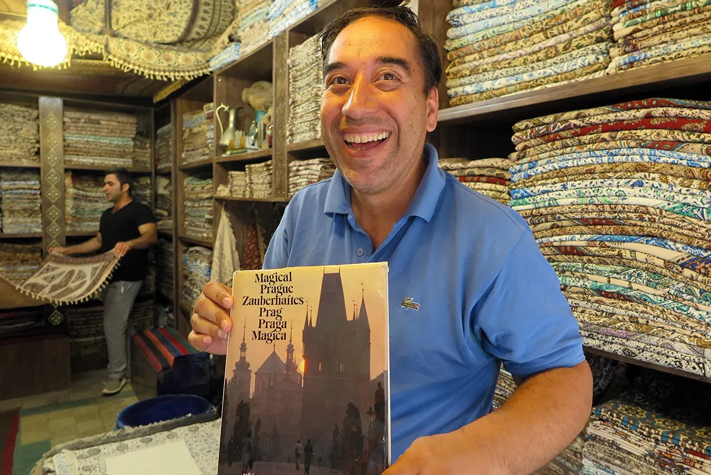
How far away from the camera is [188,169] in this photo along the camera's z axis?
407 centimetres

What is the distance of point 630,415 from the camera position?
3.62ft

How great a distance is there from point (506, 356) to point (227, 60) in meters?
2.68

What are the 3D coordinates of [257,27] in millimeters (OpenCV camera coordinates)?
(-551, -1179, 2631)

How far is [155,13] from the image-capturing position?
3.01m

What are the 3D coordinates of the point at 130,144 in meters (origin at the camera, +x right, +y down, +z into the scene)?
(-2.30, -0.95, 4.79)

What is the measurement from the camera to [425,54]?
3.56 ft

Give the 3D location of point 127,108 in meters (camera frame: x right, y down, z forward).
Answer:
(-2.37, -1.33, 4.85)

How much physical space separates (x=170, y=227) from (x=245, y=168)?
195 cm

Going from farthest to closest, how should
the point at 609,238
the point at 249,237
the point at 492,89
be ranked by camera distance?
the point at 249,237 > the point at 492,89 > the point at 609,238

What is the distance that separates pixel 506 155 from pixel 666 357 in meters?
0.94

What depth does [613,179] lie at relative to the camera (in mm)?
1075

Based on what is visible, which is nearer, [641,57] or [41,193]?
[641,57]

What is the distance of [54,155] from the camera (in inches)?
168

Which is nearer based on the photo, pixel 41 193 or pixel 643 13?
pixel 643 13

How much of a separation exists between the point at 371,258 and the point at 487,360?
315 millimetres

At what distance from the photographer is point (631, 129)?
104 centimetres

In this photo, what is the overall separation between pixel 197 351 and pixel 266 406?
2.67 meters

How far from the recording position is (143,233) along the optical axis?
13.5ft

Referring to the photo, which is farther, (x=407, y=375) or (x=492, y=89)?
(x=492, y=89)

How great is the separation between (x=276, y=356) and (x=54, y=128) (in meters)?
4.51

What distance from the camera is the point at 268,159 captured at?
2.93 meters

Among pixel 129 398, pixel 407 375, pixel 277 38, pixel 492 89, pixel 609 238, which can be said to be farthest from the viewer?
pixel 129 398
